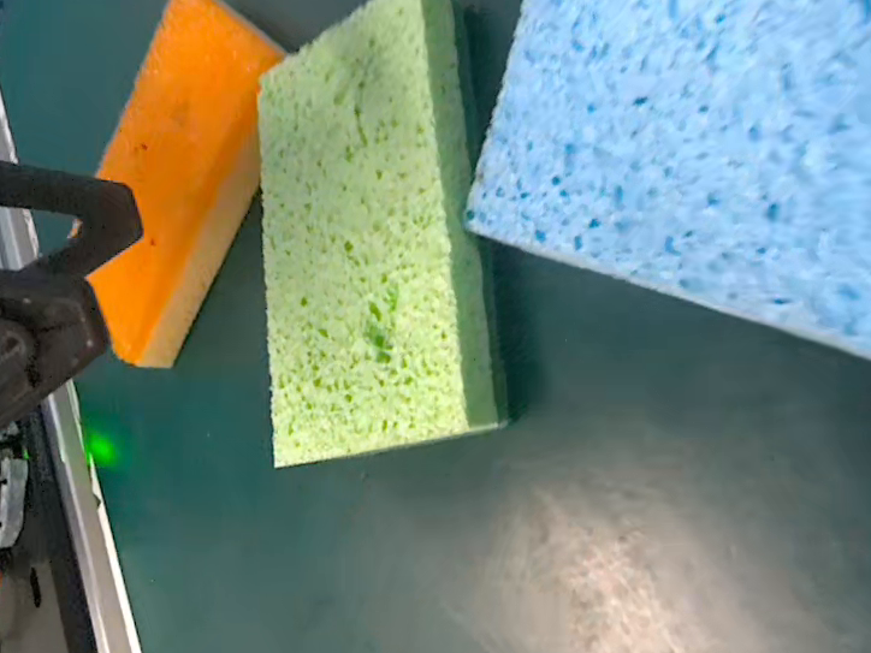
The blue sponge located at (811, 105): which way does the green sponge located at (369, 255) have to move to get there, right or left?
Right.

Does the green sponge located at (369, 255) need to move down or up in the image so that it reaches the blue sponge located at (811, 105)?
Up.

